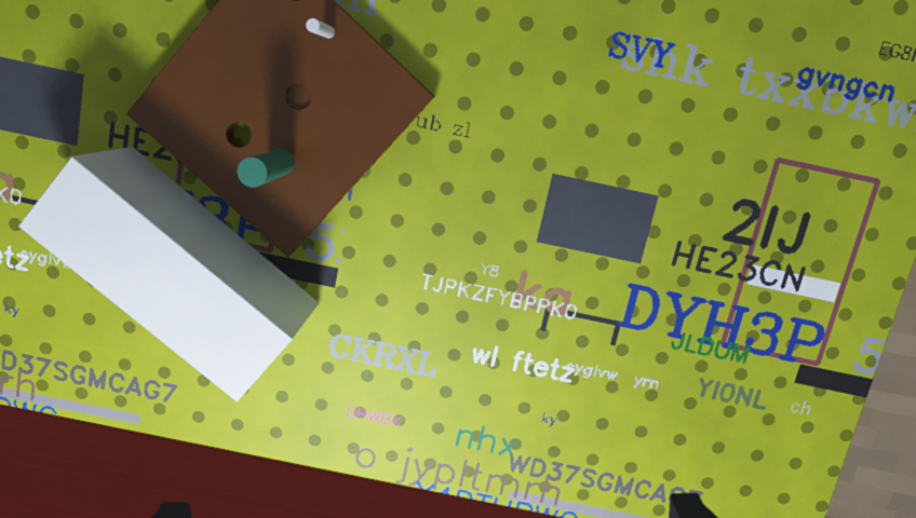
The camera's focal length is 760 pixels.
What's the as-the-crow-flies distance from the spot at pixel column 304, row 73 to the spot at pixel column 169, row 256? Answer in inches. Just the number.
5.5
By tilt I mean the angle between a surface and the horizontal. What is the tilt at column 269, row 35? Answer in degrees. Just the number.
0
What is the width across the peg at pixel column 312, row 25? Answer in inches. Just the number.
0.3
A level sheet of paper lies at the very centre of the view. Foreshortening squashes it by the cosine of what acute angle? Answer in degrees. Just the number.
12
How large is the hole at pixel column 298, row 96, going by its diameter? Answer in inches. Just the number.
0.7
